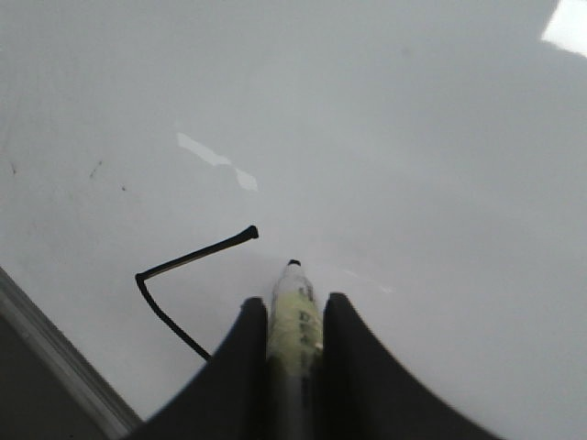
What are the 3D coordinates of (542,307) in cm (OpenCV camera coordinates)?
(8.4, 3.3, 15.6)

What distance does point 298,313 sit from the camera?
107mm

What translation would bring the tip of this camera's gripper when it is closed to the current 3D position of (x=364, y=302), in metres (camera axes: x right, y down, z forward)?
(0.026, 0.005, 0.063)

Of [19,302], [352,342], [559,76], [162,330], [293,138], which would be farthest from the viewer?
[19,302]

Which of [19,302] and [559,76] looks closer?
[559,76]

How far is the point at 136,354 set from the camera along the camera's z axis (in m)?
0.22

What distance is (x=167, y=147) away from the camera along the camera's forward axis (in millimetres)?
221

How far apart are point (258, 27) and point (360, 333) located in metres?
0.16

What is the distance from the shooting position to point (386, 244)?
17.7 centimetres

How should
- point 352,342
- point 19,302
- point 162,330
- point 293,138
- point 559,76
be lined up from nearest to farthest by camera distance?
point 352,342
point 559,76
point 293,138
point 162,330
point 19,302

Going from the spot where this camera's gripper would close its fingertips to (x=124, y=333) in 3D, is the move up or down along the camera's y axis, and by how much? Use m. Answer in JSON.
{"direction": "down", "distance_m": 0.030}

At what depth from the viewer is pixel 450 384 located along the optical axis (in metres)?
0.17

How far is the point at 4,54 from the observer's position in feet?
0.89

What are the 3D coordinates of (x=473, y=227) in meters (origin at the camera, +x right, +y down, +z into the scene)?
(0.065, 0.006, 0.165)

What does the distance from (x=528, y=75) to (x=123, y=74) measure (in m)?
0.19

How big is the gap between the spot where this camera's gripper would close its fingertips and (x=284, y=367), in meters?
0.03

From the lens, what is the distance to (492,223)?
163 mm

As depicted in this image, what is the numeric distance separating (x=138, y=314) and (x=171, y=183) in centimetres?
6.7

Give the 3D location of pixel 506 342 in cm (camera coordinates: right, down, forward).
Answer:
(7.4, 4.6, 15.9)

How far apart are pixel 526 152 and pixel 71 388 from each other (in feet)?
0.78

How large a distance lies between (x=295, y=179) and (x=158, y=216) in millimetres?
75

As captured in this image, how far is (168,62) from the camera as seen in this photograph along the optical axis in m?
0.22

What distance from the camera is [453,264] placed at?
167 mm

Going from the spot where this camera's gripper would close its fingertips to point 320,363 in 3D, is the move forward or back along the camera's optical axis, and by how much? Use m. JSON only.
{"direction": "back", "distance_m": 0.025}

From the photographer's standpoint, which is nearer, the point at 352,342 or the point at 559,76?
the point at 352,342

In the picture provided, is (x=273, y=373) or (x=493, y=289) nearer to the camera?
(x=273, y=373)

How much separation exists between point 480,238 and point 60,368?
21.7 centimetres
